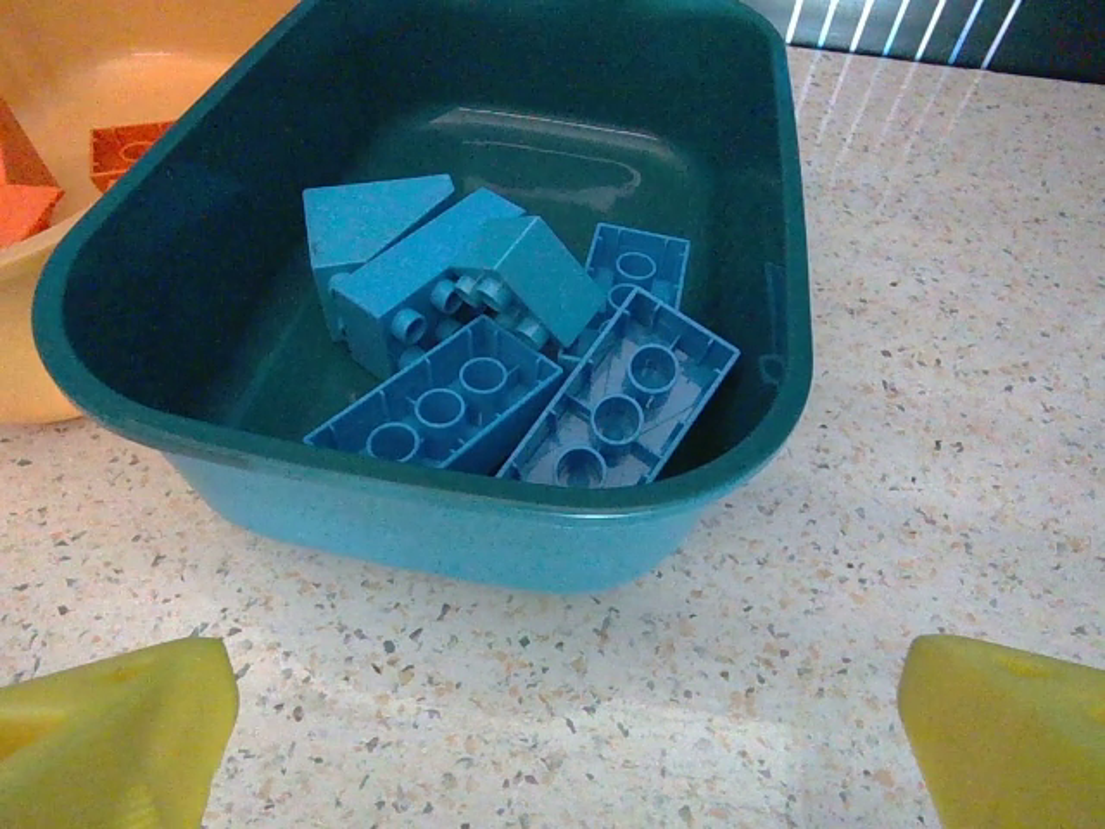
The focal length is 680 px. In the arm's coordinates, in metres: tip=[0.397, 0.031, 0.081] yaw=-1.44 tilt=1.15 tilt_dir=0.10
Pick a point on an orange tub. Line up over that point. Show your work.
Orange tub: pixel (104, 87)
Going straight down, the gripper lands at: (544, 786)
Offset right in the picture: about -0.210 m
Offset up in the picture: about 0.288 m
Picture right, in the arm's axes = (cos(yaw), sin(yaw)) = (cos(-1.44), sin(-1.44)) = (0.130, -0.991)
Picture up, in the arm's axes = (-sin(yaw), cos(yaw)) = (0.991, 0.130)
Move = offset right * picture right + offset up * picture up = -0.210 * (0.130, -0.991) + 0.288 * (0.991, 0.130) = (0.258, 0.246) m
Goal = tip + move = (0.397, 0.031) + (0.258, 0.246) = (0.655, 0.277) m
Length of the move = sqrt(0.258^2 + 0.246^2) = 0.356 m
Lined up before moving (within 0.02 m)? 0.356 >= 0.02, so no
